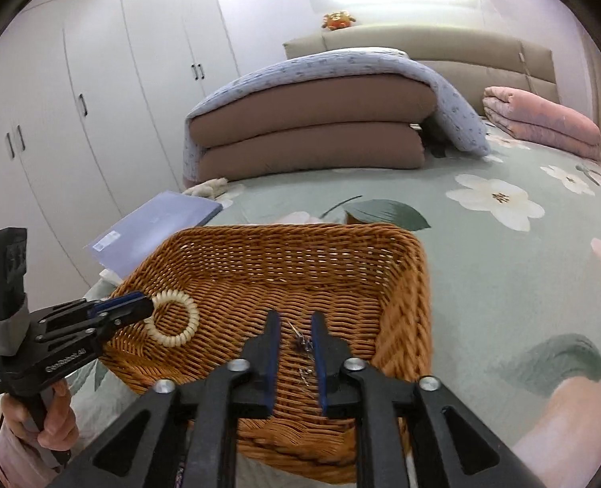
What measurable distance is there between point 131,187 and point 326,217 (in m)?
1.138

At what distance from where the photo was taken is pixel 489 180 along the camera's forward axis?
373mm

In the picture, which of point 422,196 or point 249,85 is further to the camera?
point 249,85

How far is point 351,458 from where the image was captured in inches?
2.85

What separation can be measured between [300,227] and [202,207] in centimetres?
31.8

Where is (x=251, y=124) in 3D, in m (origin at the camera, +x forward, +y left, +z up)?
(0.541, 0.119, 0.293)

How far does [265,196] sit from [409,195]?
28.3cm

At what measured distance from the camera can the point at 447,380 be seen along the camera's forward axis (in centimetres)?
13.7

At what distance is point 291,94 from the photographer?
1.581 ft

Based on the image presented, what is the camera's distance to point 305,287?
0.238 m

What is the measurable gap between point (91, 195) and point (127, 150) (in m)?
0.308

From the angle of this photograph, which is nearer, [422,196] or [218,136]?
[422,196]

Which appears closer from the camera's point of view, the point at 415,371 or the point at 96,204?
the point at 415,371

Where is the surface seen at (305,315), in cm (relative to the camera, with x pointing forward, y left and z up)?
(20.8, -0.5, -6.3)

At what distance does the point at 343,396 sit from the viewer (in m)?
0.067

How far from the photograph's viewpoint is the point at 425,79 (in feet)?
1.240

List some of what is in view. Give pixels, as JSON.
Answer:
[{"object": "bracelet", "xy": [173, 318]}, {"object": "thin chain", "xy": [302, 343]}]

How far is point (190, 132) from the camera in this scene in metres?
0.599
